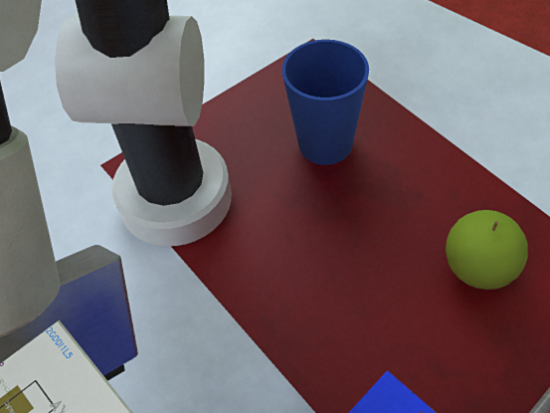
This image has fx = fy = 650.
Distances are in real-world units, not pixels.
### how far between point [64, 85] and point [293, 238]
It comes to 9.1 in.

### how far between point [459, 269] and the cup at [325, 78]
It comes to 8.5 in.

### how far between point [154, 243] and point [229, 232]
It comes to 2.5 in.

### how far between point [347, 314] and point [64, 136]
It comes to 13.2 in.

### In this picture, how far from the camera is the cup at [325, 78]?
The depth is 23.6 in.

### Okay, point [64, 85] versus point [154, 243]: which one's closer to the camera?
The closer one is point [64, 85].

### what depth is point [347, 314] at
Around 20.7 in.

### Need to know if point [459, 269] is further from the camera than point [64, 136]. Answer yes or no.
No

